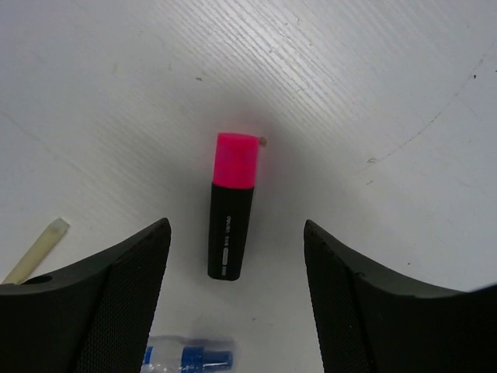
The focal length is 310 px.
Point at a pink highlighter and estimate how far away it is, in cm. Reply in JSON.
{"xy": [231, 206], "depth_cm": 19.5}
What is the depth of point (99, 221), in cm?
22.0
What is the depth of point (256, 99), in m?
0.190
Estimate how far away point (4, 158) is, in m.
0.205
